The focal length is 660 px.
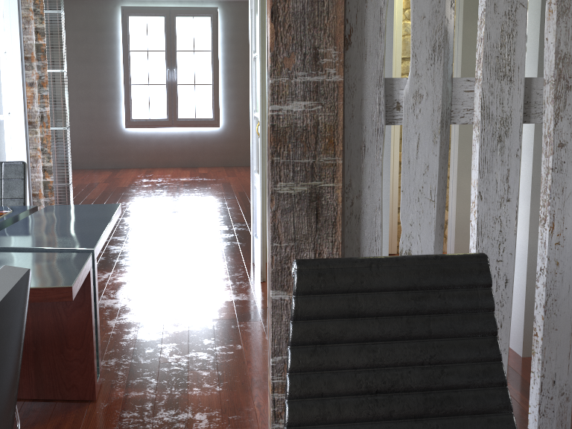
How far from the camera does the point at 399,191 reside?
5.37 meters

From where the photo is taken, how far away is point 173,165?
11.2m

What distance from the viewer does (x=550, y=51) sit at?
1.68m

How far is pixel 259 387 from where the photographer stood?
3082 mm

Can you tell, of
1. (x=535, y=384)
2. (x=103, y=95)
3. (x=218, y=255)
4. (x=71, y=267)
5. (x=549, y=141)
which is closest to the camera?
(x=549, y=141)

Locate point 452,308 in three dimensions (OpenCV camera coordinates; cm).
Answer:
(35, 20, 139)

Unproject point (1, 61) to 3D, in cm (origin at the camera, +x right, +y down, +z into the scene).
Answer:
(-196, -105, 445)

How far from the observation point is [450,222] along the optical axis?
4301 mm

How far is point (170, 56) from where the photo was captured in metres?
10.8

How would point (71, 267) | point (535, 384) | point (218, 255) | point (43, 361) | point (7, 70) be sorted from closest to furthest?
point (535, 384)
point (71, 267)
point (43, 361)
point (7, 70)
point (218, 255)

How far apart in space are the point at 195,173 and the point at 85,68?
2610 millimetres

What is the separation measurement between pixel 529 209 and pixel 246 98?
8360mm

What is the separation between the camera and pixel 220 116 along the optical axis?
1120 centimetres

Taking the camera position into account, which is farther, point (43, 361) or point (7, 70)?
point (7, 70)

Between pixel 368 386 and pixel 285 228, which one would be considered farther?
pixel 285 228

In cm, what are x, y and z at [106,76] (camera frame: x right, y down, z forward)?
(-299, -230, 1080)

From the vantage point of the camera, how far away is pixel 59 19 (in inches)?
173

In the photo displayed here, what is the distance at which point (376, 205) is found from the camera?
169cm

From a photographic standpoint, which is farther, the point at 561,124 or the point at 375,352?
the point at 561,124

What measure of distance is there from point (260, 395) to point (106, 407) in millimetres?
671

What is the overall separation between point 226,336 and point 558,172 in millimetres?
2353

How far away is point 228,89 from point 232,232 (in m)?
5.41

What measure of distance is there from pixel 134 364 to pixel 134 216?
388cm
